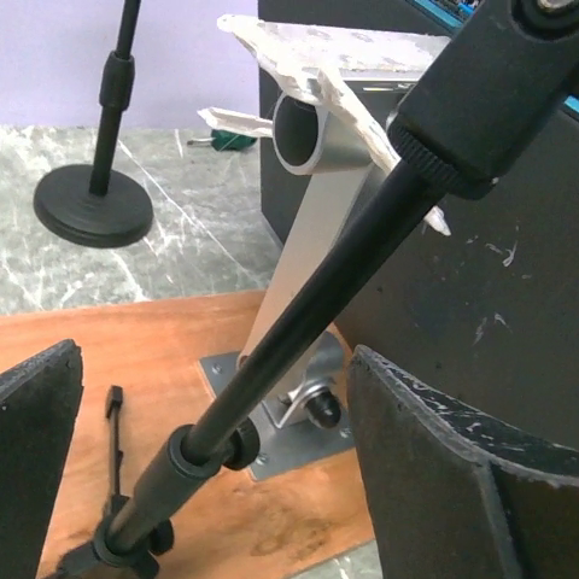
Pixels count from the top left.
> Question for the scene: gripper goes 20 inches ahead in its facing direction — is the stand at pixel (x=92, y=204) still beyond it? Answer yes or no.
No
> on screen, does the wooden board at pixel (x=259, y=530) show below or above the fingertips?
Below
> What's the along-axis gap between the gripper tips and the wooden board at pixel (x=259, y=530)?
0.3 inches
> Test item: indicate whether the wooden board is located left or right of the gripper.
Right
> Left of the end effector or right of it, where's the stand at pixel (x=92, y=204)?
Left
